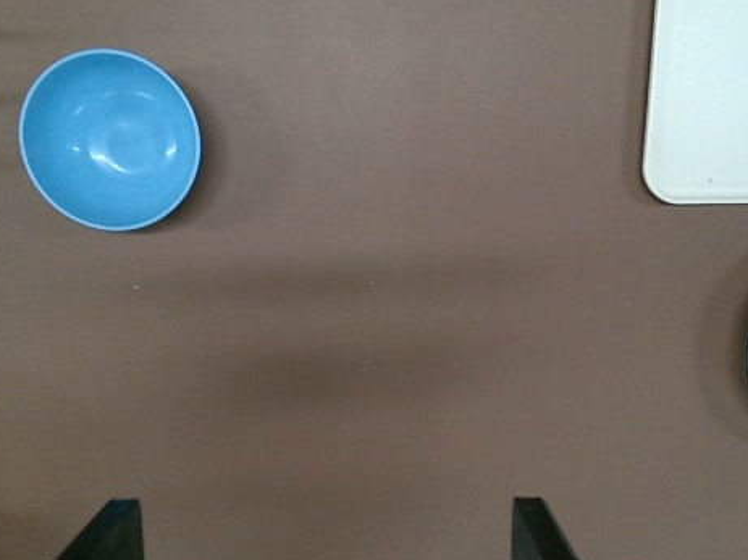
(1) Relative to the gripper, where exactly is the blue bowl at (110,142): left/right, above/below, ahead/behind? Use a full sentence.
Solution: The end effector reaches the blue bowl with its fingertips after moving 7.9 inches to the left, 5.5 inches up and 14.1 inches forward.
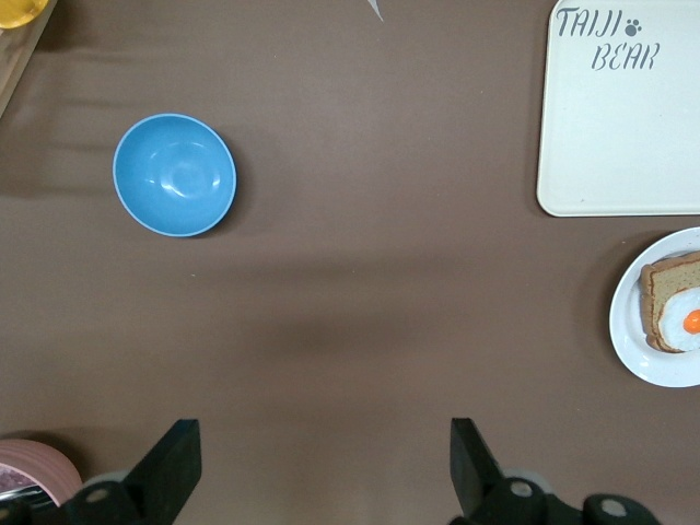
(2) Relative to the gripper, where exactly is the blue bowl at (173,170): left/right, above/below, ahead/behind? Use a full sentence.
Solution: The end effector reaches the blue bowl with its fingertips after moving 8.1 inches to the left, 5.8 inches up and 13.9 inches forward.
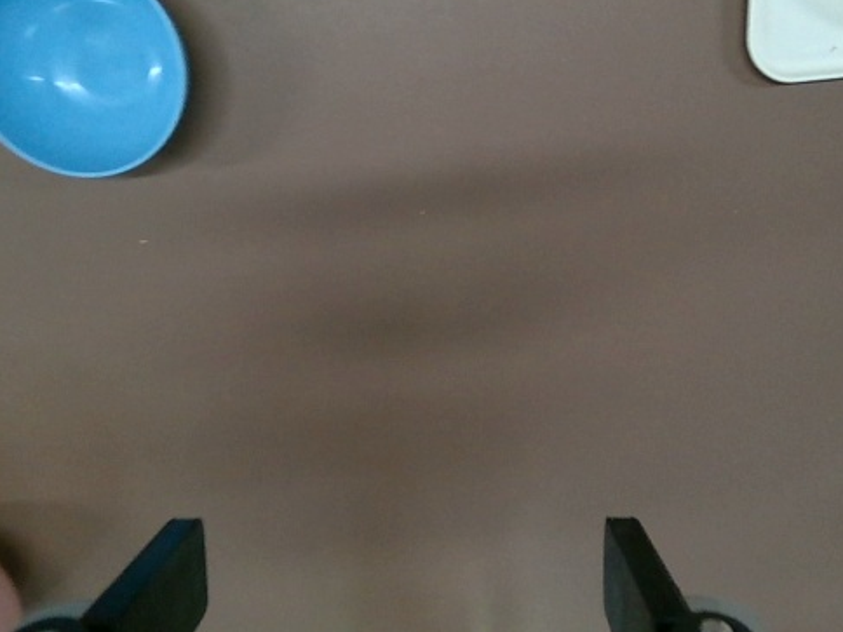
(3) Relative to the gripper, where exactly is the blue bowl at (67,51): left/right, above/below, ahead/behind? Use a full sentence.
Solution: The end effector reaches the blue bowl with its fingertips after moving 9.5 inches to the left, 7.3 inches up and 11.4 inches forward.
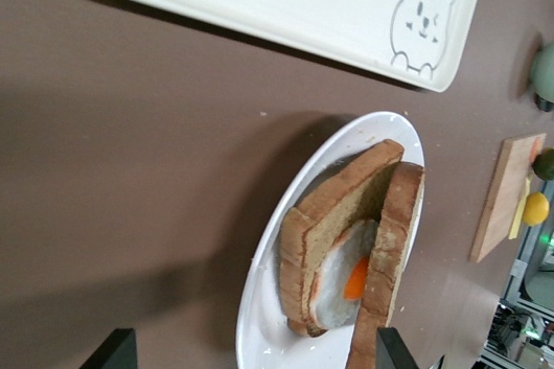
(4) Relative to the gripper, where exactly is the cream bear-print tray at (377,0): left/right, above/below, ahead/behind? Use a full sentence.
Solution: The end effector reaches the cream bear-print tray with its fingertips after moving 3.0 inches to the right, 7.0 inches up and 5.0 inches forward.
